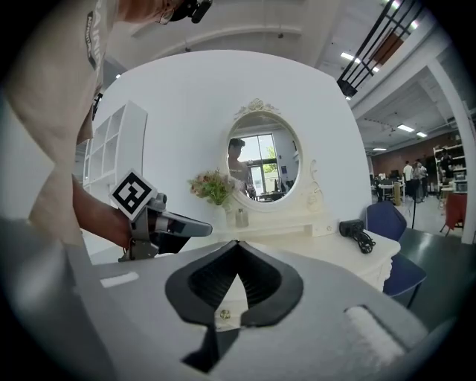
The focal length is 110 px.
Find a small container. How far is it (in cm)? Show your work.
Position in the image: (242, 213)
Edge pixels: (242, 208), (242, 227)
Apparent span = 227 - 208 = 19 px
Actual span ≈ 9.9 cm
Distance from the camera = focal length · actual span / apparent span = 110 · 9.9 / 19 = 57.3 cm
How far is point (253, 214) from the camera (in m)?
0.639
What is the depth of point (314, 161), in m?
0.595
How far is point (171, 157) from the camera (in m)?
0.737
